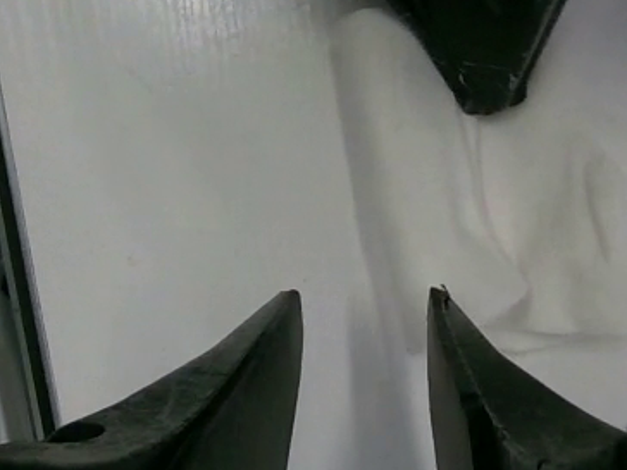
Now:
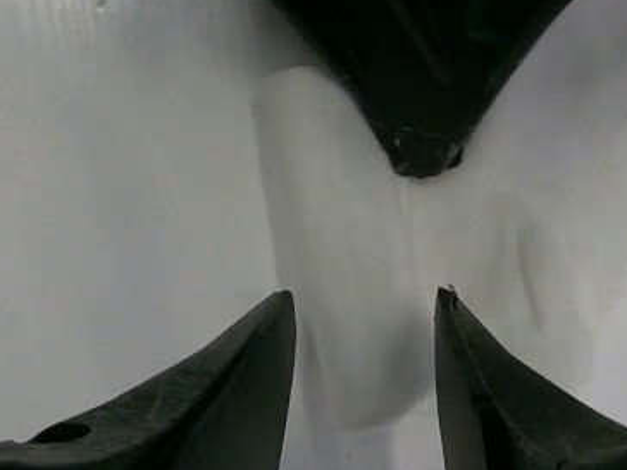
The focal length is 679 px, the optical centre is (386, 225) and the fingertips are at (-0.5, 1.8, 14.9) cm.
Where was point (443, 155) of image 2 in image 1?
[505, 87]
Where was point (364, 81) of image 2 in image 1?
[424, 18]
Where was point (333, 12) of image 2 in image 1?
out of view
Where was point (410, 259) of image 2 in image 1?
[478, 195]
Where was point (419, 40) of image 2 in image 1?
out of view
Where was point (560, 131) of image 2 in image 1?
out of view
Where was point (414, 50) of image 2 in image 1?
out of view
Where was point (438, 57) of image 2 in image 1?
out of view
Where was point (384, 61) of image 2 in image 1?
out of view
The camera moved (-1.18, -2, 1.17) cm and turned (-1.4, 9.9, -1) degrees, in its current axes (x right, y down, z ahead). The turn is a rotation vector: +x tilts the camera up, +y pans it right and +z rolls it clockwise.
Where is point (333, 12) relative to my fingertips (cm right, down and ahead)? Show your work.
Same point in image 1: out of view, so can't triangulate
Depth by eye ≈ 13.6 cm
Right of the camera = (x − centre x) × depth ÷ focal length = (333 − 386) × 13.6 ÷ 679 = -1.1 cm
Down from the camera = (y − centre y) × depth ÷ focal length = (12 − 225) × 13.6 ÷ 679 = -4.3 cm
From the fingertips = (right, down, depth) − fingertips = (-1.1, -4.3, 13.6) − (-0.5, 1.8, 14.9) = (-0.6, -6.1, -1.3) cm
Between the fingers? no
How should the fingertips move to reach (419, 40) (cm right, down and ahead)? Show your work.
Same point in image 1: out of view, so can't triangulate
Depth by eye ≈ 13.3 cm
Right of the camera = (x − centre x) × depth ÷ focal length = (419 − 386) × 13.3 ÷ 679 = 0.6 cm
Down from the camera = (y − centre y) × depth ÷ focal length = (40 − 225) × 13.3 ÷ 679 = -3.6 cm
From the fingertips = (right, down, depth) − fingertips = (0.6, -3.6, 13.3) − (-0.5, 1.8, 14.9) = (1.1, -5.4, -1.6) cm
Between the fingers? no
